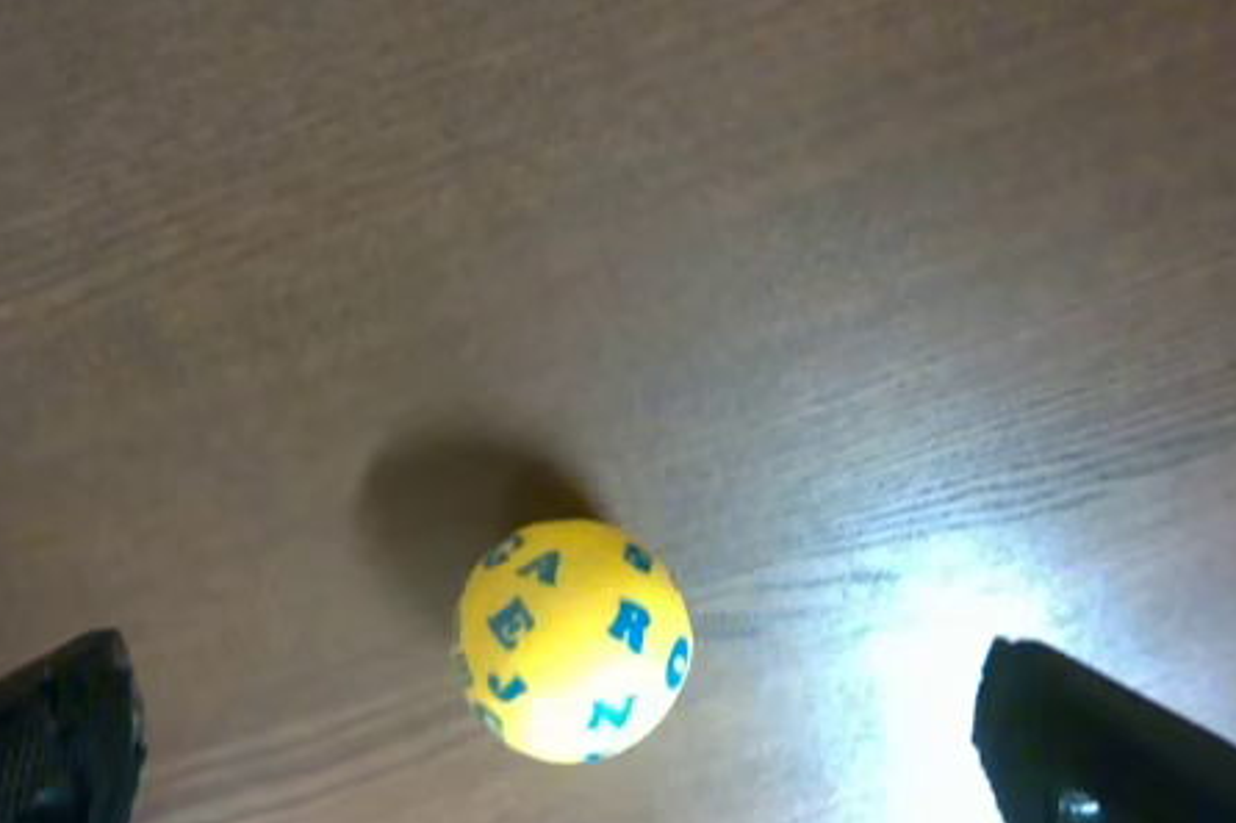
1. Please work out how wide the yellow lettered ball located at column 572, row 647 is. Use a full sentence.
A gripper closing on the yellow lettered ball located at column 572, row 647 needs an opening of about 62 mm.
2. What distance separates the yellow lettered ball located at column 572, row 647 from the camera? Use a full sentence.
The distance from the camera to the yellow lettered ball located at column 572, row 647 comes out to 227 mm.
